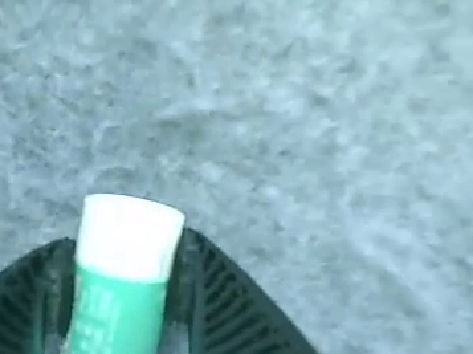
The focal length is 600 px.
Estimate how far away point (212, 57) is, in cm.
13.1
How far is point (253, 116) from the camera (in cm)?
13.2
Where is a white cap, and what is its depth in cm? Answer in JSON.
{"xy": [130, 239], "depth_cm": 11.5}
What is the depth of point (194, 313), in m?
0.102
